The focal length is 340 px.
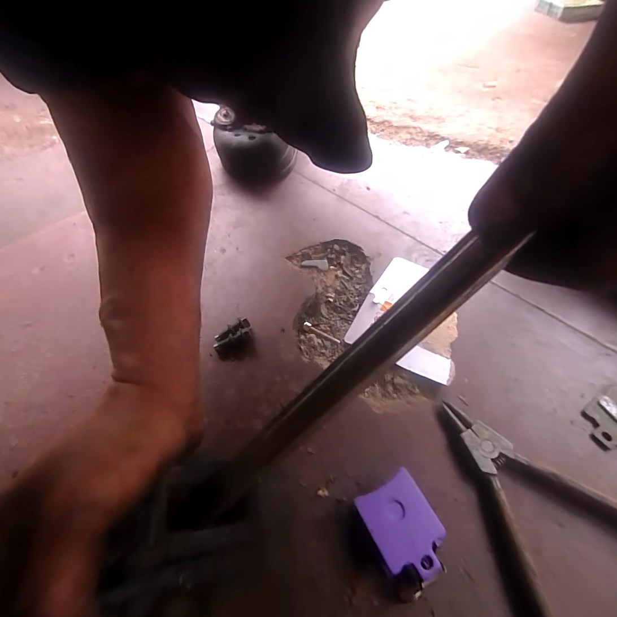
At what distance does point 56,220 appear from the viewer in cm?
39.0

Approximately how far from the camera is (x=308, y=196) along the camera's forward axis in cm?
41.3

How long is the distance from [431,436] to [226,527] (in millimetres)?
150

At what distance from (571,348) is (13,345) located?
1.544 feet

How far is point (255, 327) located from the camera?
0.300 metres

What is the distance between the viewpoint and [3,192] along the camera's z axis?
1.401 feet

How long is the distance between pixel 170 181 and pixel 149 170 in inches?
0.51

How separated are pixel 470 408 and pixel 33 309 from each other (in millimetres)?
389

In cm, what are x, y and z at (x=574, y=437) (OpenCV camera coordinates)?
(18.8, 9.1, 24.1)

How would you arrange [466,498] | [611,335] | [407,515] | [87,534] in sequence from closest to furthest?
1. [87,534]
2. [407,515]
3. [466,498]
4. [611,335]

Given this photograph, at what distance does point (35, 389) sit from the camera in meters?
0.270

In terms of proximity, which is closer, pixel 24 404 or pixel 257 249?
pixel 24 404

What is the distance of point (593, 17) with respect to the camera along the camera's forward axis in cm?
112.9

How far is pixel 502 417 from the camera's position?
9.60 inches

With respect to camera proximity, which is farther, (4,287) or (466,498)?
(4,287)

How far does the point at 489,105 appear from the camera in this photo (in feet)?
2.250

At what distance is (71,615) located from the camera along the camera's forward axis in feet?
0.385

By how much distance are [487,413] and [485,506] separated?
0.062 metres

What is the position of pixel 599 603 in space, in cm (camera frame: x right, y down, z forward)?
(16.1, 16.3, 18.8)

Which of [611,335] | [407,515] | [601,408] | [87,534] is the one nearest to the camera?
[87,534]

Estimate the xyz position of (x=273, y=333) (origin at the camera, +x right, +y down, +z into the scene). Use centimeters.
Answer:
(-3.1, 2.2, 29.6)

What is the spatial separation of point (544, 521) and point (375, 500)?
10.7 cm

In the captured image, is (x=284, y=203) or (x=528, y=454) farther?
(x=284, y=203)
